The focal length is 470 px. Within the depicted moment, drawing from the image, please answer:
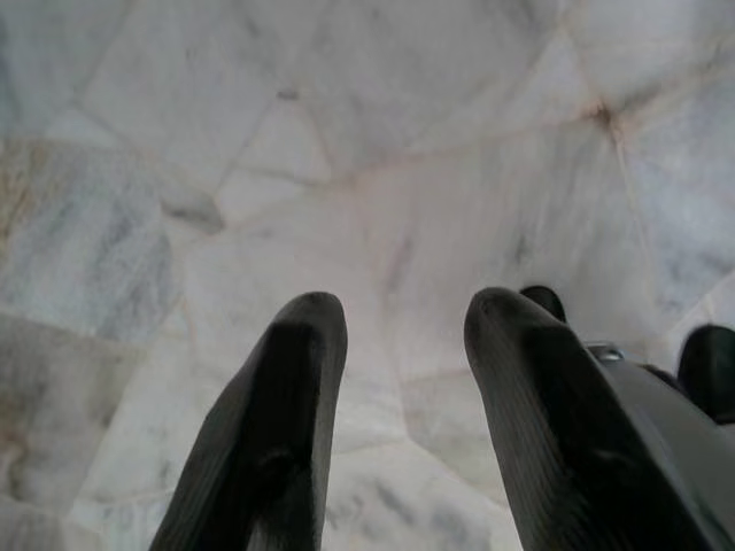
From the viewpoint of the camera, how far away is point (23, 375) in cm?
85.7

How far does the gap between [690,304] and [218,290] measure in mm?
686

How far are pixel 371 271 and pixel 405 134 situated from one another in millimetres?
210

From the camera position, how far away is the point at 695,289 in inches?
24.23

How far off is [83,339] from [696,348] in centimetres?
96.4

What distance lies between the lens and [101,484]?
0.828 m

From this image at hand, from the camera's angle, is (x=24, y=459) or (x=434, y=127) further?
(x=24, y=459)

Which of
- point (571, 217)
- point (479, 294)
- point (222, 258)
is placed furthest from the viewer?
point (222, 258)

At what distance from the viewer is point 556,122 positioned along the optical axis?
0.654m

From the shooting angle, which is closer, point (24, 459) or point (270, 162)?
point (270, 162)

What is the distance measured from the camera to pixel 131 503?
2.679 feet

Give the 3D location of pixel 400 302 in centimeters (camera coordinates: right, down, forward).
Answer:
(4.7, 4.0, 69.6)

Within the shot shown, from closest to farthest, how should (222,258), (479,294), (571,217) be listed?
(479,294)
(571,217)
(222,258)

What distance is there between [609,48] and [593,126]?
0.363 ft

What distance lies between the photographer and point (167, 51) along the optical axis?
0.818 m

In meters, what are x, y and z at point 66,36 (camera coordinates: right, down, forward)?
(-0.560, -0.444, 0.862)

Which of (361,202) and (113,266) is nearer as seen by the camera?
(361,202)

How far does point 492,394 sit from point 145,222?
82.3cm

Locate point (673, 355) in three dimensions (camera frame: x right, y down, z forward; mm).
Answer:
(408, 107, 619)

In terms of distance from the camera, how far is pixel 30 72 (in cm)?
87.1

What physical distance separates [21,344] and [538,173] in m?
0.941

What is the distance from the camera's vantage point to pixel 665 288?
24.52 inches

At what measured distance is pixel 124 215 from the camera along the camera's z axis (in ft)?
2.651
